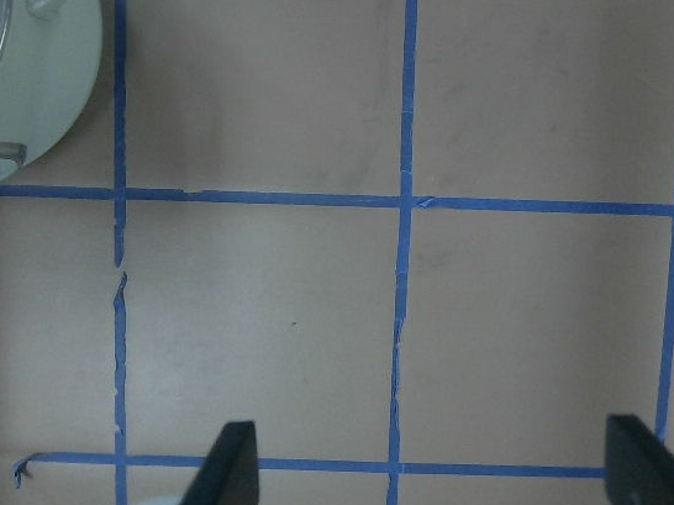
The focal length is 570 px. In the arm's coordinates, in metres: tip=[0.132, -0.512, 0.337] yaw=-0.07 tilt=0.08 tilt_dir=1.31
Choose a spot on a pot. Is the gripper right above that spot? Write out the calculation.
Pot: pixel (37, 51)
Where the gripper would land: (397, 282)
Gap right in the image ≈ -0.234 m
Gap up in the image ≈ 0.172 m
Image right, in the arm's axes = (cos(yaw), sin(yaw)) = (cos(-0.07), sin(-0.07)) = (0.998, -0.070)
Image up, in the arm's axes = (-sin(yaw), cos(yaw)) = (0.070, 0.998)
Move = gap right × image right + gap up × image up = -0.234 × (0.998, -0.070) + 0.172 × (0.070, 0.998) = (-0.221, 0.188) m
Goal = tip + move = (0.132, -0.512) + (-0.221, 0.188) = (-0.089, -0.324) m
Length of the move = √((-0.221)² + 0.188²) = 0.290 m
Lined up (within 0.02 m)? 0.290 ≥ 0.02, so no
